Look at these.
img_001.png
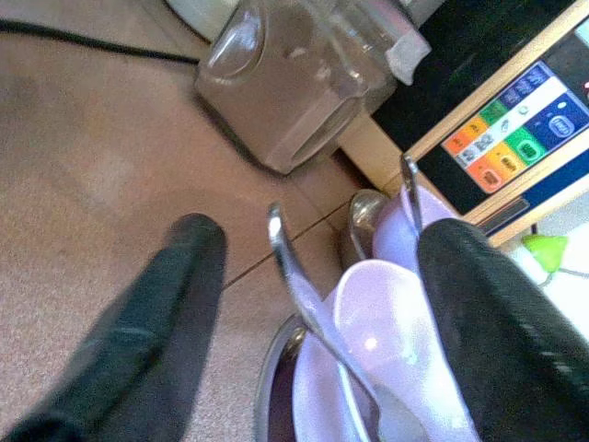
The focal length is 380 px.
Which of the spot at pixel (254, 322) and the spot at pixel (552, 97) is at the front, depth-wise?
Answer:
The spot at pixel (254, 322).
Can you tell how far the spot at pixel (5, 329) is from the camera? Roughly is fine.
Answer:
About 5 in.
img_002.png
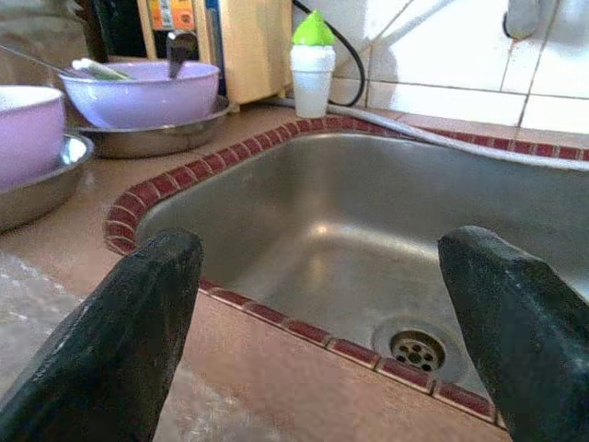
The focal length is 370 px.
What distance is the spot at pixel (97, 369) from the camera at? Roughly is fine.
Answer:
About 2 in.
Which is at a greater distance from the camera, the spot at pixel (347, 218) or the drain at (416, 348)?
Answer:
The spot at pixel (347, 218).
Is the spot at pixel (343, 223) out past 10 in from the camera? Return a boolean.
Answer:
True
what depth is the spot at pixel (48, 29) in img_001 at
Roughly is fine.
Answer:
About 9 in.
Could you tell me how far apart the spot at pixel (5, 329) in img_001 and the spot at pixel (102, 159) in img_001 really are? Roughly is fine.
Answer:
About 4 in.
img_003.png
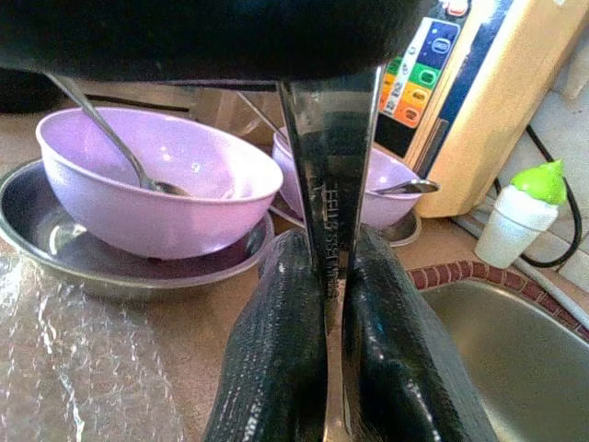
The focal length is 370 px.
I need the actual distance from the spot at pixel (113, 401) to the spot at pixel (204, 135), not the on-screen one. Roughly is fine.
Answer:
About 8 in.
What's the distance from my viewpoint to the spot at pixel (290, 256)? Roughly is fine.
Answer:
About 3 in.
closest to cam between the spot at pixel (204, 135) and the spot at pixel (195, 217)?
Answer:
The spot at pixel (195, 217).
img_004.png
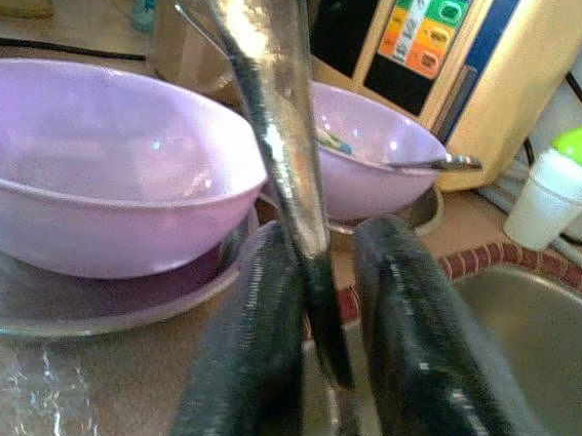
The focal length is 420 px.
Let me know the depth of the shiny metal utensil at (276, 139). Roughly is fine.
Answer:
About 3 in.
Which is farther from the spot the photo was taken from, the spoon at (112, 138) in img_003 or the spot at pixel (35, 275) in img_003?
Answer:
The spoon at (112, 138) in img_003.
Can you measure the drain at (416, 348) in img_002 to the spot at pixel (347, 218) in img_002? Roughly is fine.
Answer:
About 7 in.
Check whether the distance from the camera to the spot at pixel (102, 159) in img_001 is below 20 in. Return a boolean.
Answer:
True
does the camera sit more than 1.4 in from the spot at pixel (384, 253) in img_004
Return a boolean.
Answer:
True
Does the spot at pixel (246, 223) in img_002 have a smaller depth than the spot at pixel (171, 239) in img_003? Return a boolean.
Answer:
False
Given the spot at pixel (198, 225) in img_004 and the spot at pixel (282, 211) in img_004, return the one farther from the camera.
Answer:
The spot at pixel (198, 225) in img_004.
